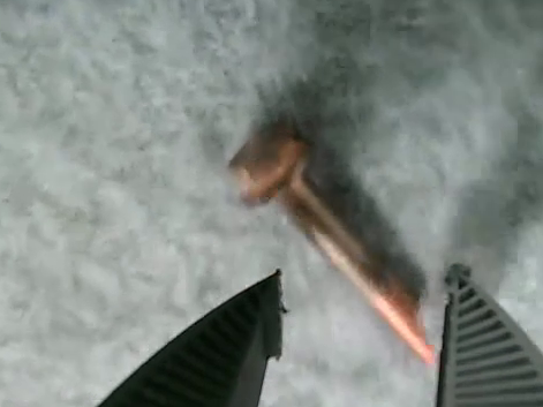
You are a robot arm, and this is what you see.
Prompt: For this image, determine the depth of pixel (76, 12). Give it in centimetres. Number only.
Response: 11.6

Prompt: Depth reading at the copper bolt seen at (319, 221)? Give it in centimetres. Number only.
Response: 12.9

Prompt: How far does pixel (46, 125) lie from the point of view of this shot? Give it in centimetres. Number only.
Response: 12.8

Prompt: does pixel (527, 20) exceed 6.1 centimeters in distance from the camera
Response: Yes

